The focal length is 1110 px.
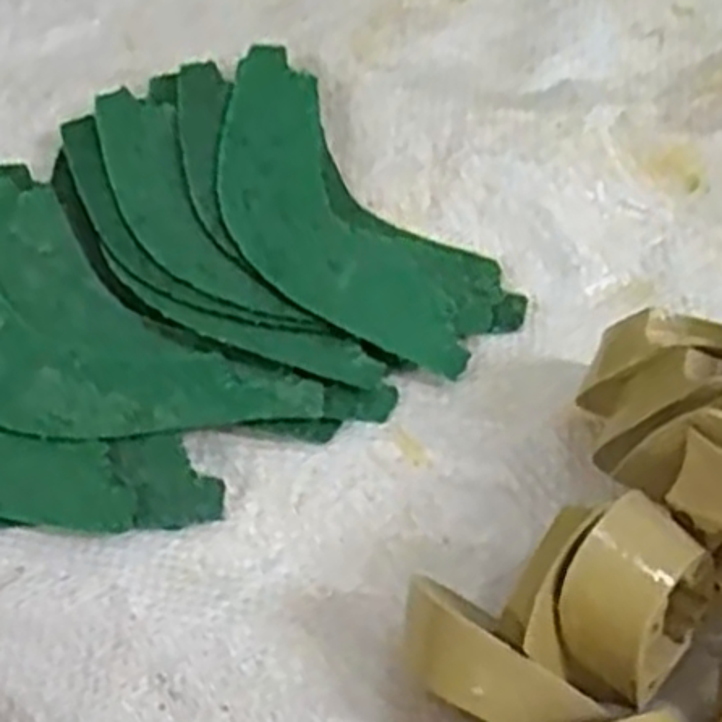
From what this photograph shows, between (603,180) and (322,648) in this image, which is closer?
(322,648)

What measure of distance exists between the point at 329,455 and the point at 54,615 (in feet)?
0.295

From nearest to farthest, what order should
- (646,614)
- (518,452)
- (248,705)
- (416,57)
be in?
(646,614) < (248,705) < (518,452) < (416,57)

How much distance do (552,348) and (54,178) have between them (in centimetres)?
17.3

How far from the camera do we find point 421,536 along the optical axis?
1.024 ft

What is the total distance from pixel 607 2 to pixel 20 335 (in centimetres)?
25.1

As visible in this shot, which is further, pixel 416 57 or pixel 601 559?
pixel 416 57

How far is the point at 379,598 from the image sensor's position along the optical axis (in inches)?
11.93

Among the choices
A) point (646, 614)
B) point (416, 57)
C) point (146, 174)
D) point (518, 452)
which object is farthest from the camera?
point (416, 57)

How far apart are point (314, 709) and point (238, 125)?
19.6 centimetres

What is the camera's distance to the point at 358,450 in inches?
12.79

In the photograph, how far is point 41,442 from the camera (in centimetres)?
31.4

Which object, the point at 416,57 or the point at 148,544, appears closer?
the point at 148,544

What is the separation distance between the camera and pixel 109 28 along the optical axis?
0.410 metres

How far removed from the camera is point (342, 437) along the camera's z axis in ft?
1.074

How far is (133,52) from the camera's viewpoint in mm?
403

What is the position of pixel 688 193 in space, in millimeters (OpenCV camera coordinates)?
(110, -55, 381)

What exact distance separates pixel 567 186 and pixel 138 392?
16.0 cm

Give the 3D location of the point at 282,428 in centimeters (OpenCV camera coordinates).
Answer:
(-2.3, 2.0, 32.5)

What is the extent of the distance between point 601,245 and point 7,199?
0.194 m

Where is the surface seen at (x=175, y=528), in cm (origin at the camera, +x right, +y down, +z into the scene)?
(-5.2, 4.7, 30.8)

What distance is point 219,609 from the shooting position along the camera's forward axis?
0.295 meters

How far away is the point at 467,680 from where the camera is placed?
0.844 feet
